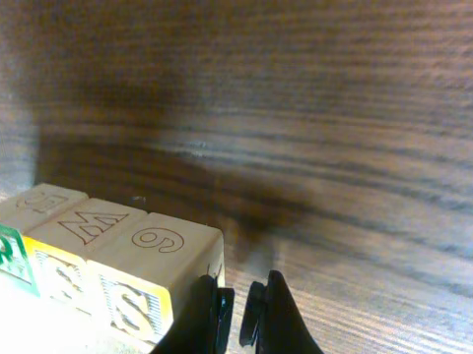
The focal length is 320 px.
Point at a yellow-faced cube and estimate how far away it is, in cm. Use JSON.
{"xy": [148, 265], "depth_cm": 9.0}
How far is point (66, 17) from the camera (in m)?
0.102
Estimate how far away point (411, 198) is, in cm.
7.5
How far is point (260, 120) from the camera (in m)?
0.085
